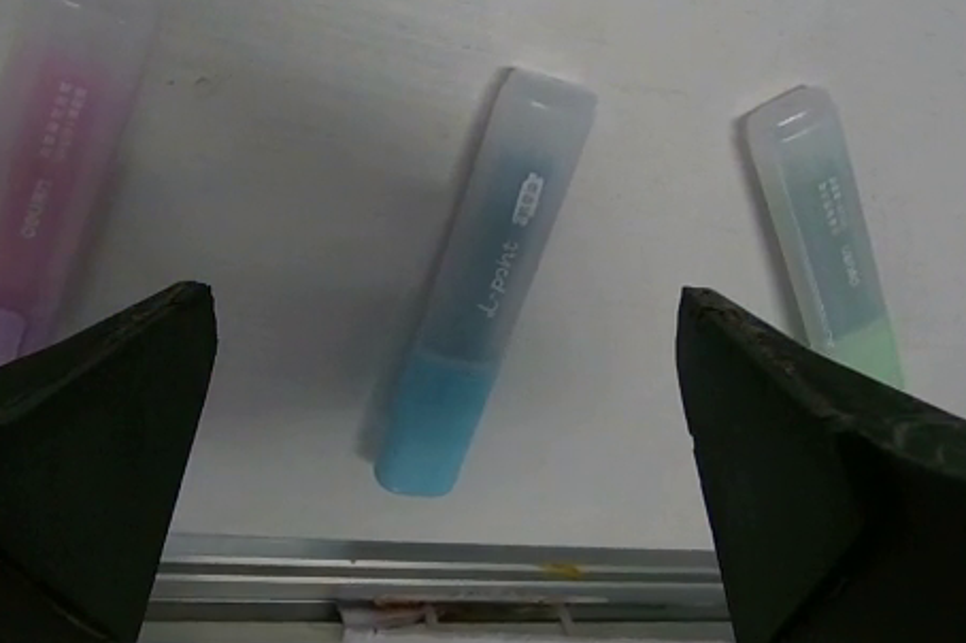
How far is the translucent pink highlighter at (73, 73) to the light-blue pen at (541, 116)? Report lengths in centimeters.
10.2
